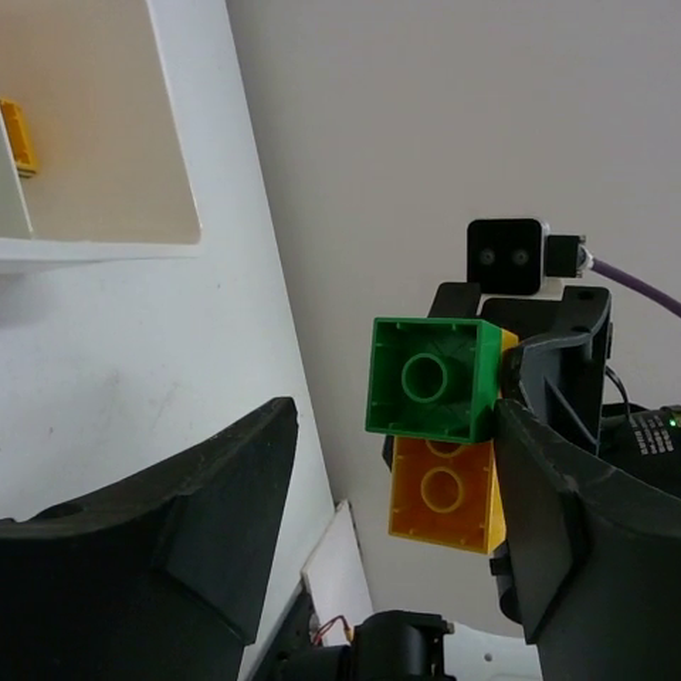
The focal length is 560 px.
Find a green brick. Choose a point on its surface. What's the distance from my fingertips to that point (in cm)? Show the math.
Where the fingertips would meet: pixel (401, 409), depth ≈ 14.9 cm
Green brick: pixel (423, 380), depth ≈ 15.8 cm
Ahead = object depth - fingertip depth = 15.8 - 14.9 = 0.9 cm
Right of the fingertips ≈ 0.6 cm
Down from the fingertips ≈ -0.7 cm
Total distance = √(ahead² + right² + down²) = √(0.9² + 0.6² + (-0.7)²) = 1.3 cm
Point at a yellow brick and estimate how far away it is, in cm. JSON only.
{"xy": [449, 490], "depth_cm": 16.3}
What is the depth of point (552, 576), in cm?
8.6
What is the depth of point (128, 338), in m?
0.364
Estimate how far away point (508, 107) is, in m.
0.663
